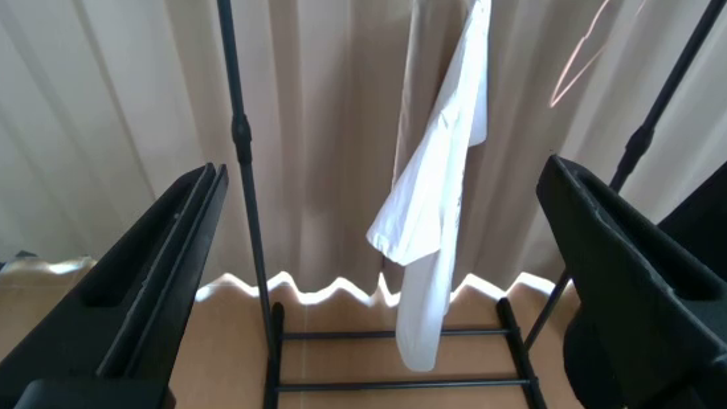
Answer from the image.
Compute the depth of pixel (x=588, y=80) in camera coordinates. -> Estimated at 99.7 cm.
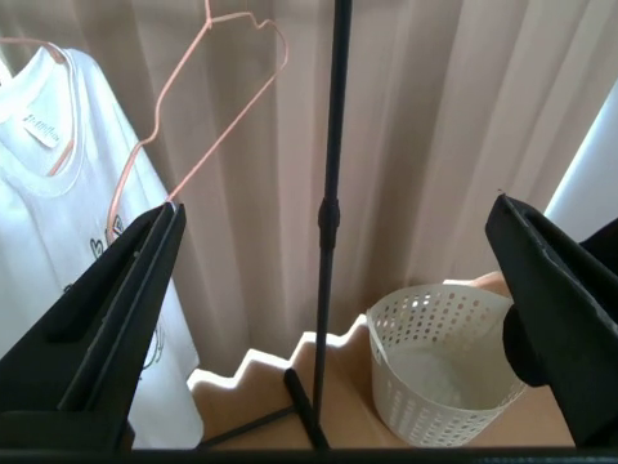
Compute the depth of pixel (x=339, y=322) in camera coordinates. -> Estimated at 142.6 cm.
